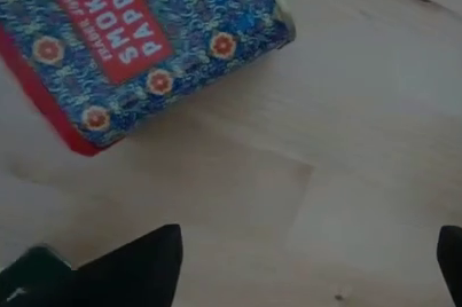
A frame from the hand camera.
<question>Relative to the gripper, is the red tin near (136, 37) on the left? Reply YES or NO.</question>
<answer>YES</answer>
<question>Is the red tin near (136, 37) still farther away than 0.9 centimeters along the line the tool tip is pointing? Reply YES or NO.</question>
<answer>YES</answer>
